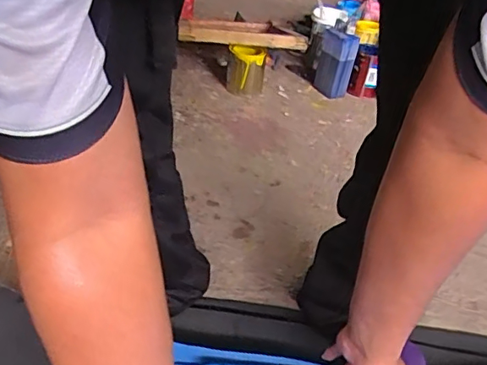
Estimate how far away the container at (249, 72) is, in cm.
150.4
